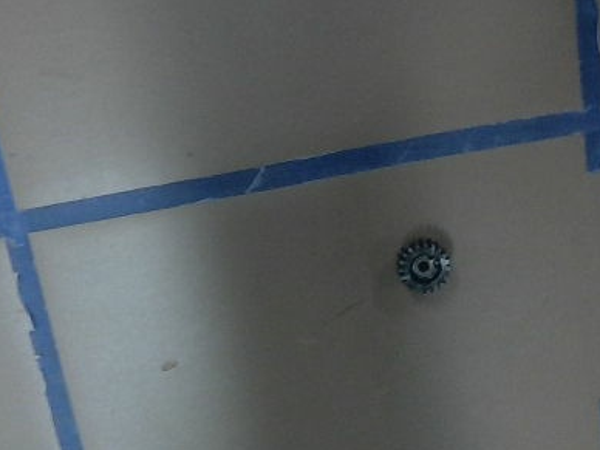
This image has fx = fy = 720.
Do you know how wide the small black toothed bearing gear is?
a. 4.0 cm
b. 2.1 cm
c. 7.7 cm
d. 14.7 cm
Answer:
b.
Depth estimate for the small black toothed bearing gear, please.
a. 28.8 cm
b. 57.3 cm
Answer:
a.
